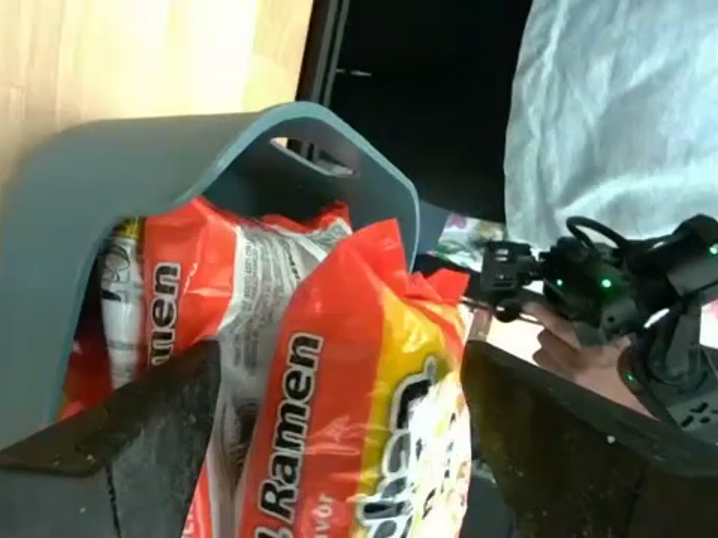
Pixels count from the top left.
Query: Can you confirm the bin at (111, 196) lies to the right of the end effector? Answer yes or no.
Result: no
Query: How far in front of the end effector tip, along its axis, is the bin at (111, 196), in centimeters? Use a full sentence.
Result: The bin at (111, 196) lies ahead of the gripper tips, along the gripper axis, by 0.7 cm.
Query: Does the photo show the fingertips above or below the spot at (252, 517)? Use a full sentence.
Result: In the photo, the fingertips are above the spot at (252, 517).
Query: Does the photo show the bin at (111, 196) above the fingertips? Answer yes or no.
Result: Yes.
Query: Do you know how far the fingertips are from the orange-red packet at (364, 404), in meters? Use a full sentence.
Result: From the fingertips, the distance to the orange-red packet at (364, 404) comes to 0.016 m.
